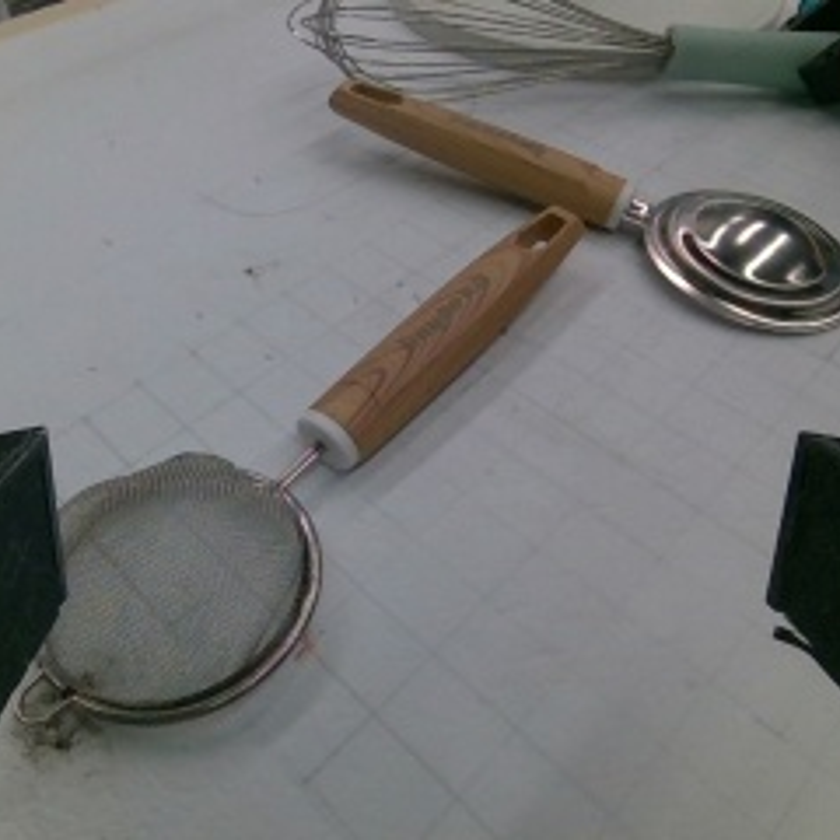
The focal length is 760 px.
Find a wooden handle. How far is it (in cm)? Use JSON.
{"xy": [516, 166], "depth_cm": 27.8}
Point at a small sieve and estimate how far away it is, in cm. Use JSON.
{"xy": [187, 533], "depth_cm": 19.4}
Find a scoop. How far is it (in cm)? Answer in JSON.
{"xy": [740, 250], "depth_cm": 26.0}
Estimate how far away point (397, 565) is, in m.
0.190
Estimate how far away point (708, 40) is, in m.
0.333
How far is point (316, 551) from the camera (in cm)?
18.9
